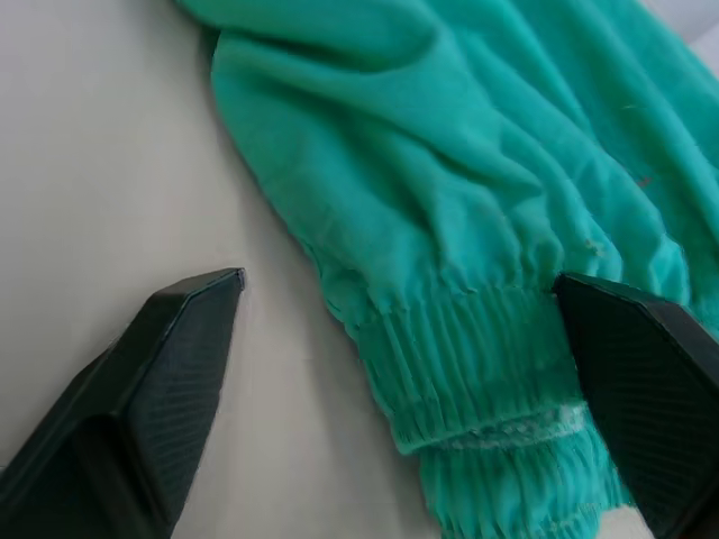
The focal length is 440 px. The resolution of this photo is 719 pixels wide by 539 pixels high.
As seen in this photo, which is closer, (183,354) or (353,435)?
(183,354)

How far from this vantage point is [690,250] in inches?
4.43

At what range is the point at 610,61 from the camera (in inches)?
4.93

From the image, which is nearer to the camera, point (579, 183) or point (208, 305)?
point (208, 305)

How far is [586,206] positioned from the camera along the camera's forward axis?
4.23 inches

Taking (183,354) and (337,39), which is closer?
(183,354)

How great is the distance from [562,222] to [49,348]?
103mm

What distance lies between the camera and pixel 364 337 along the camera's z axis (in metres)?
0.091

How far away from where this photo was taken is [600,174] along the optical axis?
110mm

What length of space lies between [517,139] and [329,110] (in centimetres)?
4.4

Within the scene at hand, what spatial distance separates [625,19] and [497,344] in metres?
0.115

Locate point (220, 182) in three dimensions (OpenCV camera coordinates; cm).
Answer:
(-3.2, -1.9, 10.1)

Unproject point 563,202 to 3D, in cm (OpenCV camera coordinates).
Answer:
(4.6, -1.4, 10.0)

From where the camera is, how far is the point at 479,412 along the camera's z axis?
0.084 meters

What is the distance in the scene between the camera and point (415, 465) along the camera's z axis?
97 millimetres

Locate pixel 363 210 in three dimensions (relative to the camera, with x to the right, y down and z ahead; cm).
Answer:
(0.1, -1.1, 9.0)

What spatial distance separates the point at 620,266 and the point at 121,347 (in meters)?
0.105

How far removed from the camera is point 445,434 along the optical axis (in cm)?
8.4

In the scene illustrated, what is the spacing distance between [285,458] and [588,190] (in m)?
0.094

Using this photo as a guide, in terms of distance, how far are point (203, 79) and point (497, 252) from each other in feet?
0.263

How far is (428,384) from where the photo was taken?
85 millimetres
